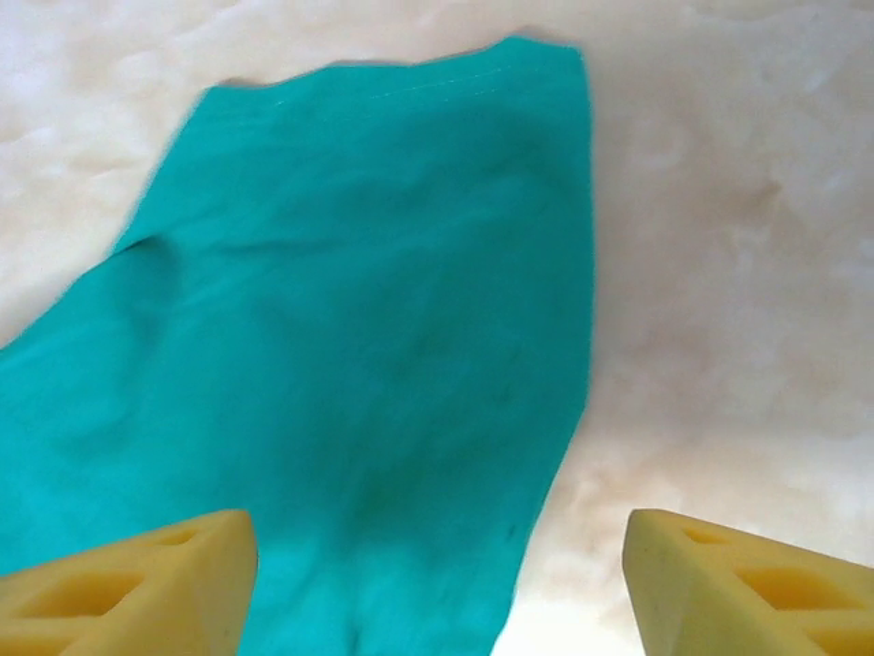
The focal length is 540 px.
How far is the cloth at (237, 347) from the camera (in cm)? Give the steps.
True span ~ 17.1 cm
Endpoints: (10, 347), (589, 347)
Apparent span = 589 - 10 = 579 px
Distance = focal length * true span / apparent span = 540 * 17.1 / 579 = 15.9 cm
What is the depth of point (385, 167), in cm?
14.6
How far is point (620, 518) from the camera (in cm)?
14.0
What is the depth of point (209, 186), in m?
0.16
